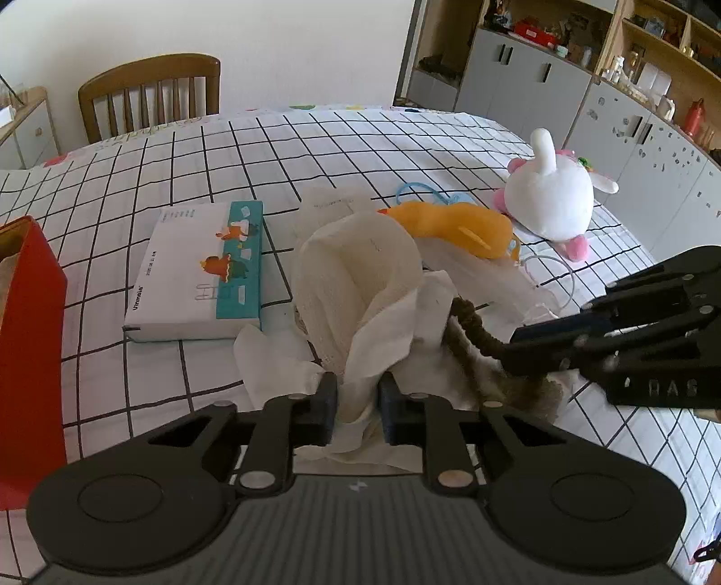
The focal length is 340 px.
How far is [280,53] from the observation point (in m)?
0.870

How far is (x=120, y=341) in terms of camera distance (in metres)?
0.172

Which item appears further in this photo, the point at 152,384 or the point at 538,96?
the point at 538,96

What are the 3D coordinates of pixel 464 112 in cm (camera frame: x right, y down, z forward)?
(82.4, -144.6, 221.7)

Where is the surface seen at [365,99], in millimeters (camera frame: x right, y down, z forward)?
(31, -788, 1158)

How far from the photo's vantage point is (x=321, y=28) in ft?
2.794

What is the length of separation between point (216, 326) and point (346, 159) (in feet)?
0.816

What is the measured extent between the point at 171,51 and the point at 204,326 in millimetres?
1029

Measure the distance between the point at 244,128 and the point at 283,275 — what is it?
0.265 metres

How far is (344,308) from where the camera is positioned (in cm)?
17.5

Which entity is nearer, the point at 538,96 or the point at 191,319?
the point at 191,319

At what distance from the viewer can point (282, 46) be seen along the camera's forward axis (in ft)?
2.792

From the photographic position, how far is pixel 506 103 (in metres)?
1.866

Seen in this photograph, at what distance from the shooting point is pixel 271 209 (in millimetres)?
274

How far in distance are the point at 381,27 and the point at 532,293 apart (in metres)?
1.195

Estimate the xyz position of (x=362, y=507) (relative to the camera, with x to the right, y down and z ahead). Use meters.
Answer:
(0.001, 0.037, 0.052)

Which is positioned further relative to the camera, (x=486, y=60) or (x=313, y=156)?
(x=486, y=60)

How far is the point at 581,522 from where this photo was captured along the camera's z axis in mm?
40

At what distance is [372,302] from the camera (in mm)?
173

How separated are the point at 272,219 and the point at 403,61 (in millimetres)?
2982

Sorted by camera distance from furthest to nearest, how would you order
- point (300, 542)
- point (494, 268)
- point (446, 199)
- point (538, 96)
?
1. point (538, 96)
2. point (446, 199)
3. point (494, 268)
4. point (300, 542)

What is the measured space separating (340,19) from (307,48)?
0.528 ft

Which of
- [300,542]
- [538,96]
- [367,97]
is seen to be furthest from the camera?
[538,96]
